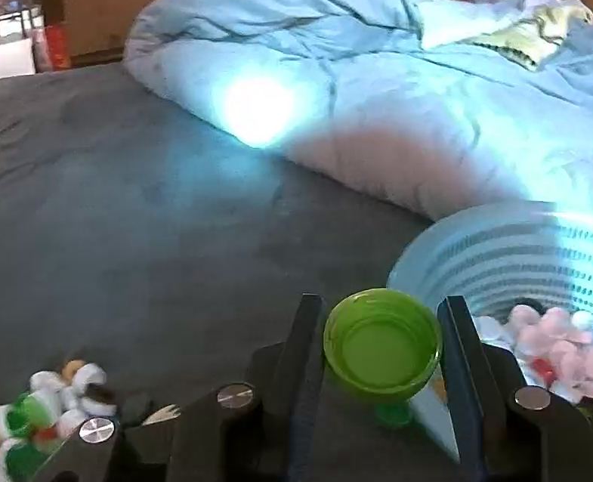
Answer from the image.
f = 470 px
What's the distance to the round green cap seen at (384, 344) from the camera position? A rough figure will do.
5 inches
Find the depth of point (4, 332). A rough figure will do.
17 inches
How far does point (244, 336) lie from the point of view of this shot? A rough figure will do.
18 inches
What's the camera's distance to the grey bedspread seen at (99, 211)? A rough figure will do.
24 inches
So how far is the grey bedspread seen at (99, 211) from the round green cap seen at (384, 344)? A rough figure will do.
23 inches
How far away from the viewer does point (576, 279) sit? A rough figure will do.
18 inches
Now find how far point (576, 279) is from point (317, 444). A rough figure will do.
13 inches
